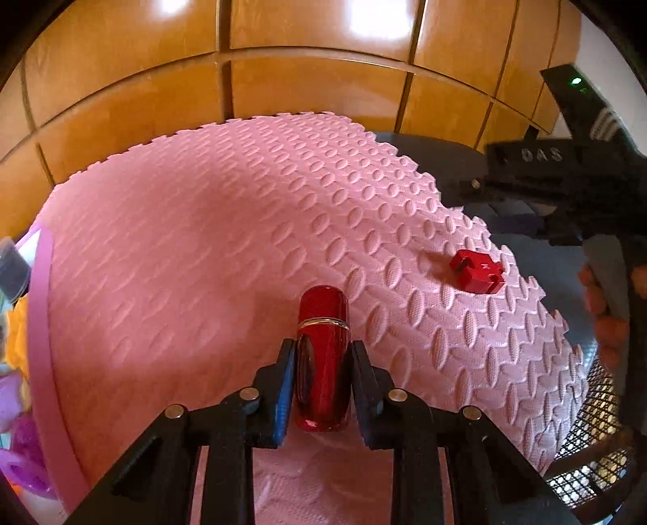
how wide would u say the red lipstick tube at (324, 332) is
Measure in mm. Probably around 23 mm.
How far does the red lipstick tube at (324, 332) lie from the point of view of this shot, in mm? About 110 mm from the camera.
